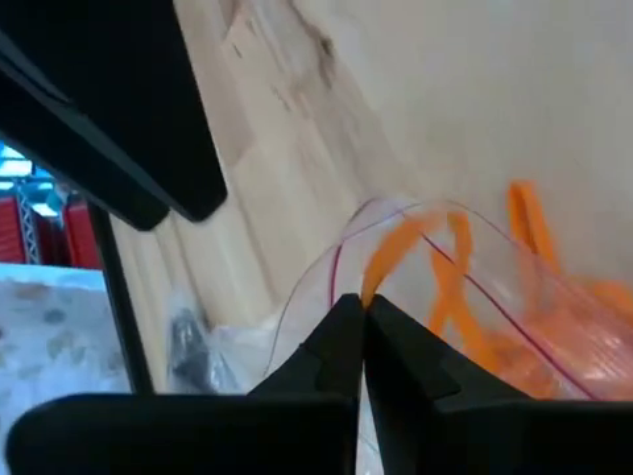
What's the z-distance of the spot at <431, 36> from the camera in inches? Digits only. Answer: 7.2
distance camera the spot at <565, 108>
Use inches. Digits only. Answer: 5.7
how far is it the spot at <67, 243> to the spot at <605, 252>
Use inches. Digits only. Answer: 72.4
